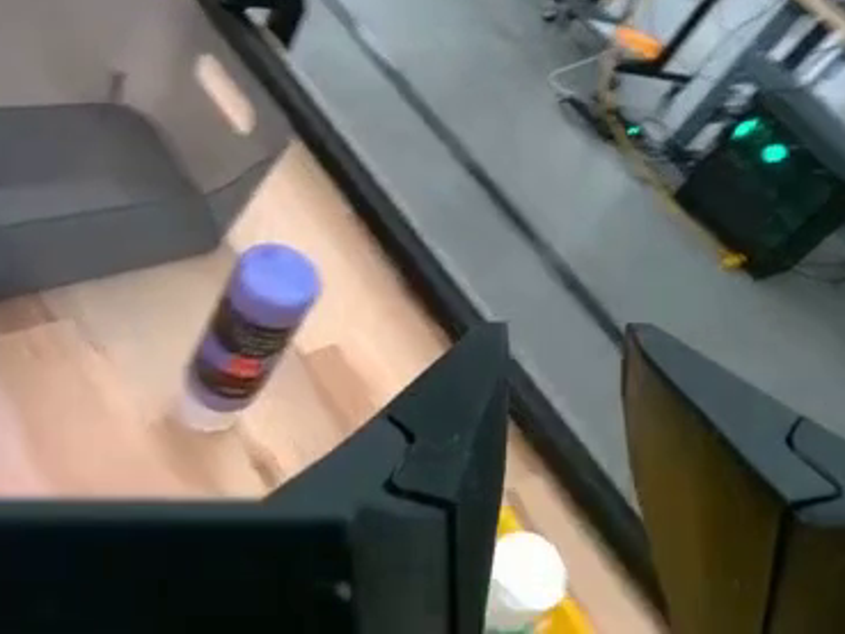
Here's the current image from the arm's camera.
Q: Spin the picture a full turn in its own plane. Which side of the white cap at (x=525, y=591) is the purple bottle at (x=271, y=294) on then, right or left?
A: Left
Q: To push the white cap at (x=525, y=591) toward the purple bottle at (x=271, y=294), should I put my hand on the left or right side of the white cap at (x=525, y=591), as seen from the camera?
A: Right
